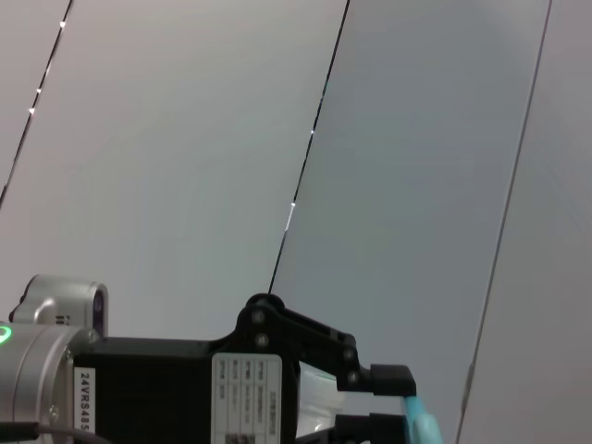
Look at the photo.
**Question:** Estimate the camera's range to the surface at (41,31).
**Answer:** The range from the camera to the surface at (41,31) is 71.3 cm.

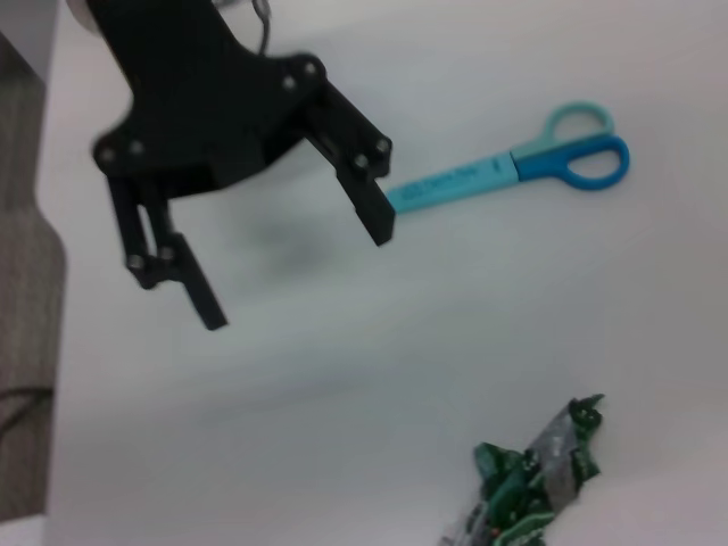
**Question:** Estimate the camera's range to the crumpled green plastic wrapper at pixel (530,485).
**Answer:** The range from the camera to the crumpled green plastic wrapper at pixel (530,485) is 25.9 cm.

